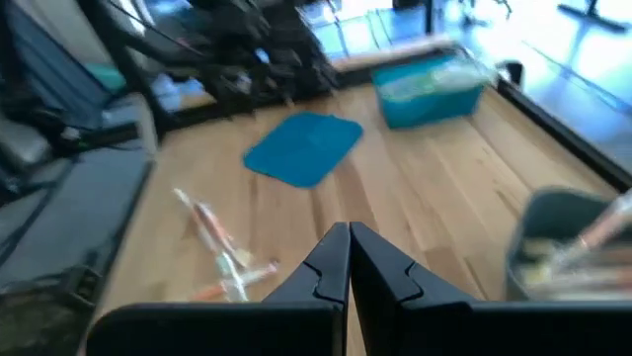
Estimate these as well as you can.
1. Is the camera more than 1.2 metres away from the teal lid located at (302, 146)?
no
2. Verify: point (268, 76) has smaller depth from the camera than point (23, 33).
yes
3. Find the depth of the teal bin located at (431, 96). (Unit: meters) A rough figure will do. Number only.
0.56
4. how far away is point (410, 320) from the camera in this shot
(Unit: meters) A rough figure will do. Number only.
0.05
